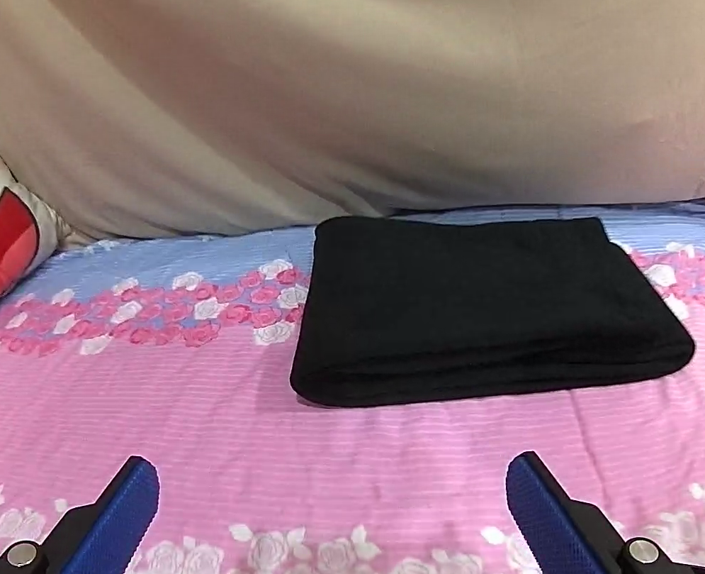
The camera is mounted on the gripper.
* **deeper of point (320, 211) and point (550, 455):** Point (320, 211).
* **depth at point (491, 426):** 264 mm.
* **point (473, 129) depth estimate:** 410 mm.
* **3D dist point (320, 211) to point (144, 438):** 334 mm.
